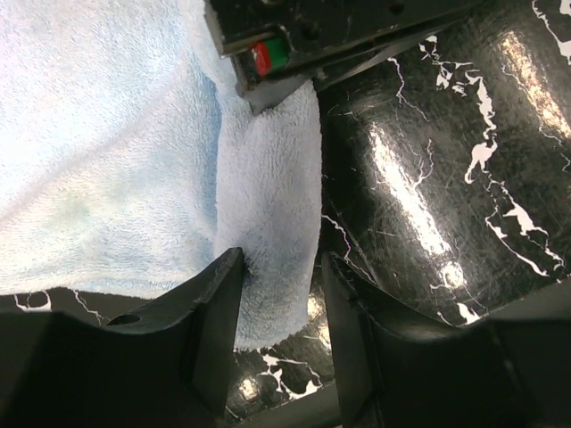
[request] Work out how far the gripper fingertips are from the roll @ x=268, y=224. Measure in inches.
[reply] 0.7 inches
